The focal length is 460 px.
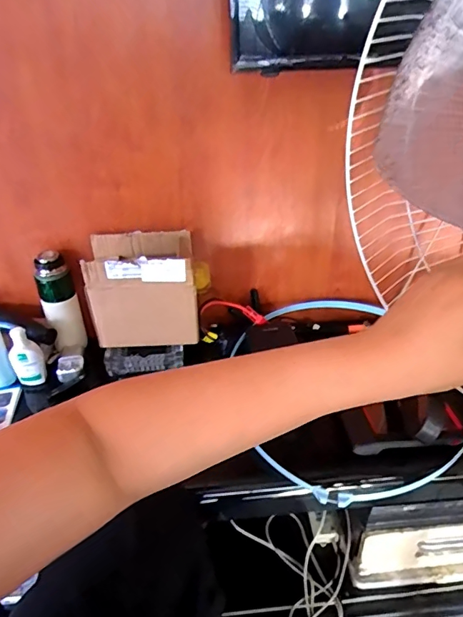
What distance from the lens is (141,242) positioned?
0.87 m

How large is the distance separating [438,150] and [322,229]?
57.4 centimetres

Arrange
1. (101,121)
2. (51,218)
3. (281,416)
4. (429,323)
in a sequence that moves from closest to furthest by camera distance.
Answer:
(429,323)
(281,416)
(101,121)
(51,218)

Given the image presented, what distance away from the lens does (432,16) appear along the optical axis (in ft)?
0.84

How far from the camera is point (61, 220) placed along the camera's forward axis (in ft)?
2.87

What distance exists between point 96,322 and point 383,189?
24.75 inches

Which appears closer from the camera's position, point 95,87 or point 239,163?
point 95,87

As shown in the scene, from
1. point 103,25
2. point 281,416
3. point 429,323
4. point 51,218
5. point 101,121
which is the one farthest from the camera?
point 51,218

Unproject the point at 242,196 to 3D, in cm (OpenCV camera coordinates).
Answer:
(2.1, -20.6, 86.6)

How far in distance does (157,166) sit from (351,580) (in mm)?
849

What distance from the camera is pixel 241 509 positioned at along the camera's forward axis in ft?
2.31

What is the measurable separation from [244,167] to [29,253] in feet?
1.46

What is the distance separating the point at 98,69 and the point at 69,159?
0.500 ft

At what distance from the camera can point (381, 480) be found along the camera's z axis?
27.92 inches

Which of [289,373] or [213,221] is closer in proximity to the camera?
[289,373]

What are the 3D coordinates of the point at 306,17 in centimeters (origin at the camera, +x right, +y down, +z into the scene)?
(10.2, -39.7, 65.8)

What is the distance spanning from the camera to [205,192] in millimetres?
862

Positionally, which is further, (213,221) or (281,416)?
(213,221)

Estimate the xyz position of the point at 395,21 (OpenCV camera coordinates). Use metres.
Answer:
(0.096, -0.168, 0.282)

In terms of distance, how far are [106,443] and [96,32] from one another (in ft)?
2.09

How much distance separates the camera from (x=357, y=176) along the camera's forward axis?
341 mm

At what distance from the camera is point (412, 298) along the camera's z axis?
0.30 meters

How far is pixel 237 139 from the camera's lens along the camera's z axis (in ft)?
2.64
